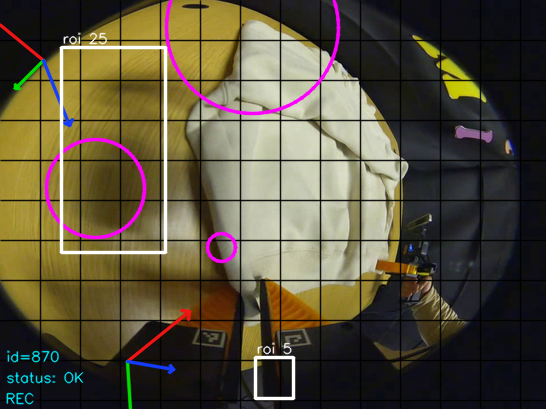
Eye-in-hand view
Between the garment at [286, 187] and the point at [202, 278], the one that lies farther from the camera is the garment at [286, 187].
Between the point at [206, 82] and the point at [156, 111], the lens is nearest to the point at [156, 111].
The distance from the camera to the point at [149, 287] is 0.085 meters.
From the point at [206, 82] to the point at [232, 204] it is 0.117 meters.
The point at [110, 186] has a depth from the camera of 0.073 meters.
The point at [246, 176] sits 0.114 meters from the camera.
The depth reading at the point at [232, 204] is 0.106 meters.
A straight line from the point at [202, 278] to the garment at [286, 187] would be 0.102 meters long.
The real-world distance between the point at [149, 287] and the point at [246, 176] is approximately 0.107 meters.
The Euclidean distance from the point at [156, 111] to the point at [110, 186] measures 0.063 meters.
